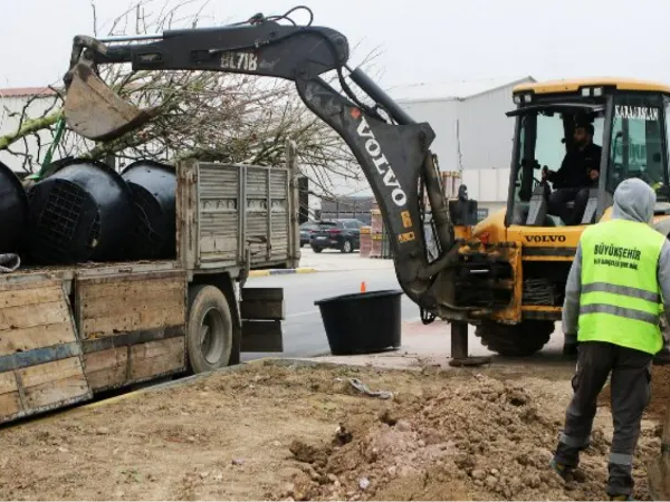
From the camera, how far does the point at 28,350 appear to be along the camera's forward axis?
8096 mm

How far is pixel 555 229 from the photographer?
11.6m

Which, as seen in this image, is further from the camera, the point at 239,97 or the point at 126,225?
the point at 239,97

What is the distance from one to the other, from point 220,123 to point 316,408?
6831 millimetres

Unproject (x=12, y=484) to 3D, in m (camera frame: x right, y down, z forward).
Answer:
(-1.83, 1.33, 6.34)

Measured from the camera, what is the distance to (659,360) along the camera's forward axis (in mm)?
11649

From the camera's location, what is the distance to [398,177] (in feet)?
38.1

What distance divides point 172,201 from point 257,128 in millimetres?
4552

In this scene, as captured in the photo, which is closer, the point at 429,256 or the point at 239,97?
the point at 429,256

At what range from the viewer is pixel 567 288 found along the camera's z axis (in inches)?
263

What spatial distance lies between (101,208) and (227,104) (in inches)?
210

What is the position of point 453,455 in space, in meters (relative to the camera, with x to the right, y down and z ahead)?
(0.67, 1.15, 6.30)

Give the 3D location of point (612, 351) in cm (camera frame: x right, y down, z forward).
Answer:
(156, 57, 635)

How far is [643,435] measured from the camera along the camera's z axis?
321 inches

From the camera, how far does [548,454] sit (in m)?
6.88

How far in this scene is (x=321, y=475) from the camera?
21.6ft

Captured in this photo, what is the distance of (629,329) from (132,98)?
9877mm

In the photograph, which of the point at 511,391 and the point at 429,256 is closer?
the point at 511,391

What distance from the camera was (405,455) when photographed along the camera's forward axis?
20.9 feet

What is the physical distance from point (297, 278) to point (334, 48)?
1747 cm

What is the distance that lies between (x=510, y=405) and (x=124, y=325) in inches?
141

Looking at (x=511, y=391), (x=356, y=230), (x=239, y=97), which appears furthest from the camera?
(x=356, y=230)

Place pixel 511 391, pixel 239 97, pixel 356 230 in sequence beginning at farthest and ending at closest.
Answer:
pixel 356 230, pixel 239 97, pixel 511 391
